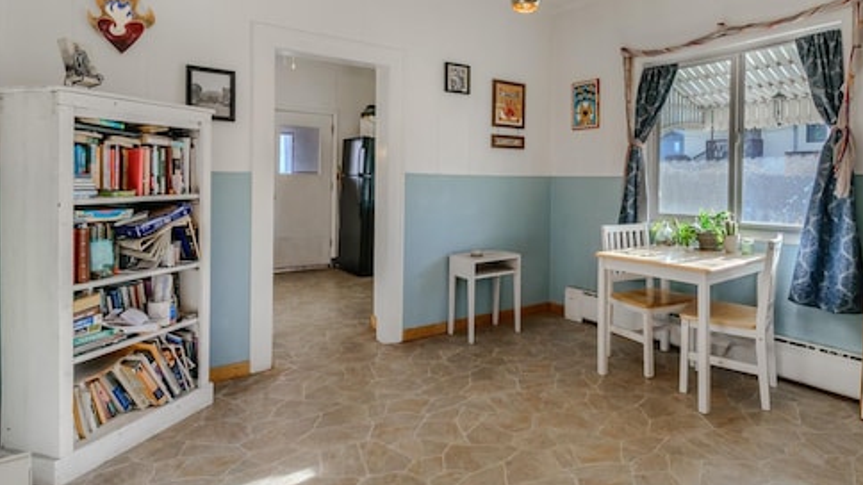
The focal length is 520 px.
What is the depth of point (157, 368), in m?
2.580
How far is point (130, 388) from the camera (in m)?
2.486
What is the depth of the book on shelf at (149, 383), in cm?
253.1
